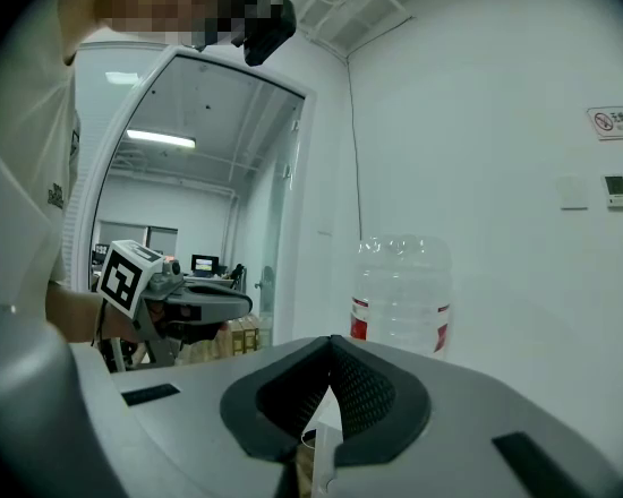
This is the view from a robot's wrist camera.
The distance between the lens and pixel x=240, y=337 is 1.750 meters.
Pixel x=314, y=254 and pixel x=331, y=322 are 0.393 meters apart.
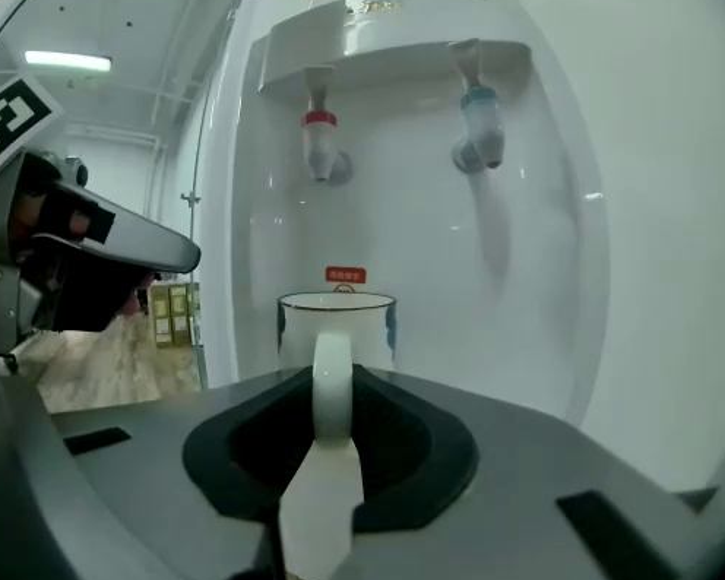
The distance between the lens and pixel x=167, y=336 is 1.266 meters.
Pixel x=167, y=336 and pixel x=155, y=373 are 0.425 meters apart.
